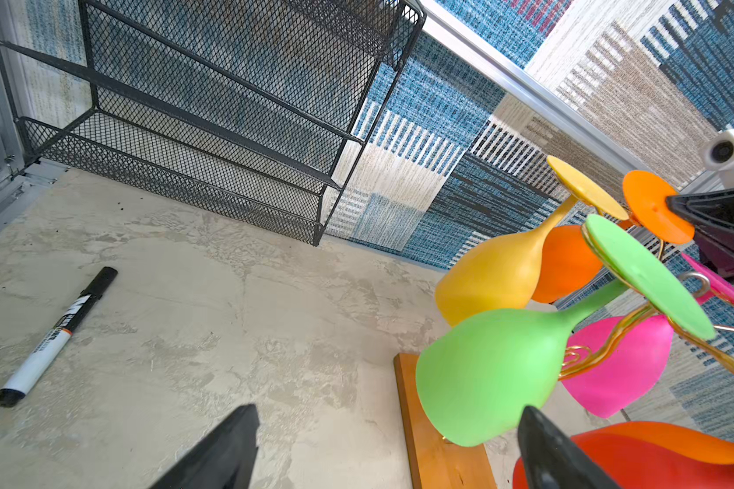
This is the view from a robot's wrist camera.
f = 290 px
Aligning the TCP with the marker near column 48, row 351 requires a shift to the left.
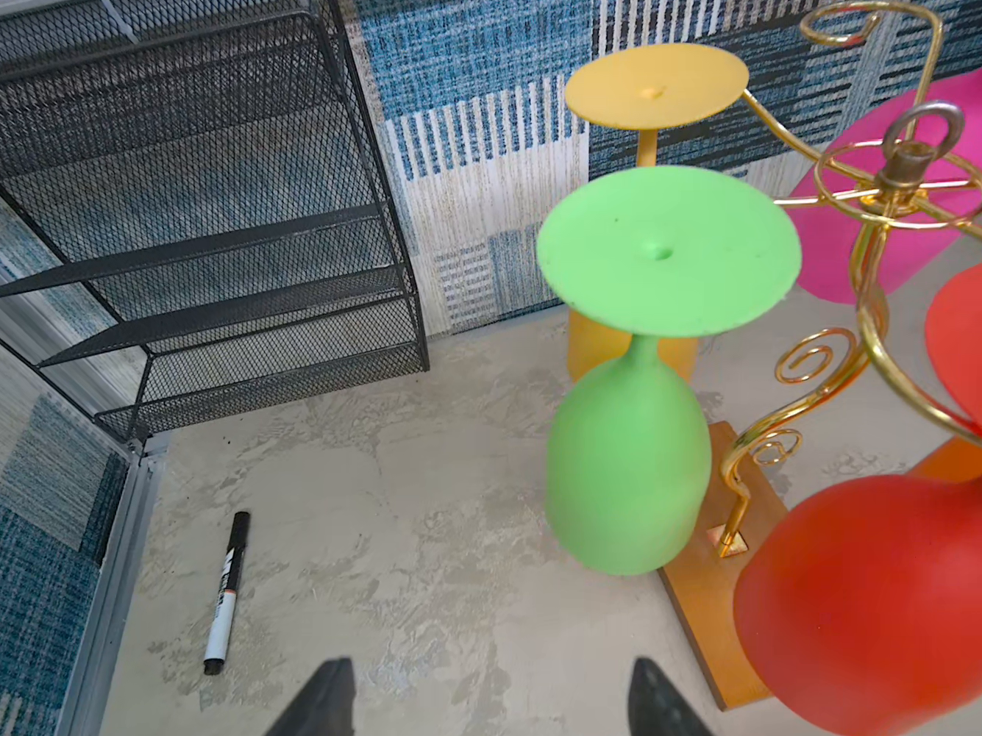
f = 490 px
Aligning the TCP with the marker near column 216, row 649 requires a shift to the left.
